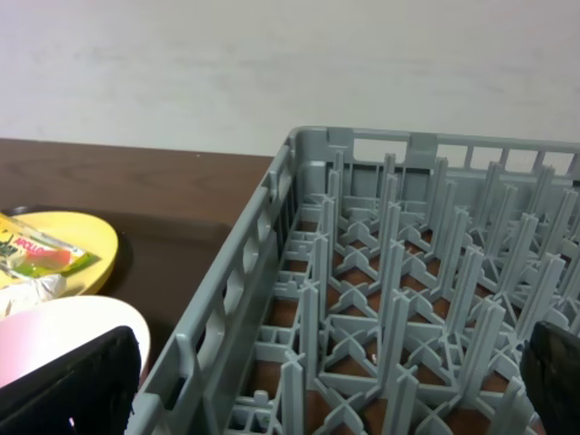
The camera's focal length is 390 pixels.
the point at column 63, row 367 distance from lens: 7.6 cm
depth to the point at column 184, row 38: 55.9 cm
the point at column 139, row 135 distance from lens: 64.9 cm
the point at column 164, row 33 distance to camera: 56.2 cm
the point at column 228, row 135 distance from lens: 62.0 cm
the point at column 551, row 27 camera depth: 46.7 cm
